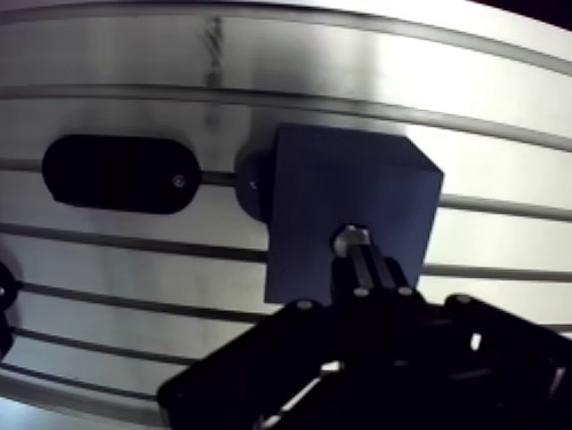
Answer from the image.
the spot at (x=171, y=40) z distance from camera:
226 millimeters
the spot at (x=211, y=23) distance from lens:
223 millimeters
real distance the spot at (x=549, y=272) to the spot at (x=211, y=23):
294 millimeters
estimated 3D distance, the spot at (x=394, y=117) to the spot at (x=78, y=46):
193 millimeters
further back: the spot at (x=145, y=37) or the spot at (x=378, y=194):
the spot at (x=145, y=37)
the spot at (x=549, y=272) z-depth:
292 millimeters
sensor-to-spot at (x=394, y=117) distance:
249 millimeters
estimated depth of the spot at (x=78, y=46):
225 millimeters
